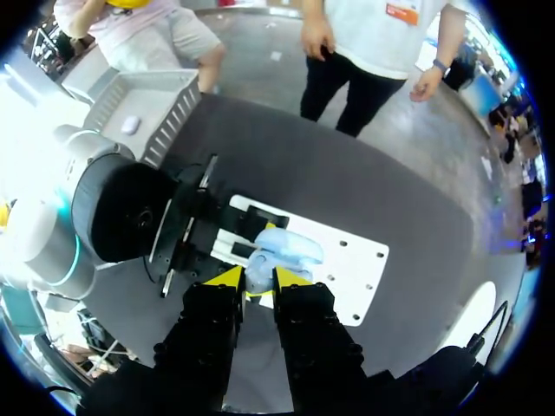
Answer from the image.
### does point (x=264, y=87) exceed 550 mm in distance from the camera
Yep

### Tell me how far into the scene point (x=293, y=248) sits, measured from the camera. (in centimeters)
~11.2 cm

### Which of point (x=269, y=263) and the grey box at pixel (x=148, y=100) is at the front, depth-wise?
Point (x=269, y=263)

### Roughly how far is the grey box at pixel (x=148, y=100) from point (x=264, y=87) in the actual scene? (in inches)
~42.9 in

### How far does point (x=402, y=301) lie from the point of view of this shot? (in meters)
~0.252 m

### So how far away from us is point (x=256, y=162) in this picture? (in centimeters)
~31.2 cm

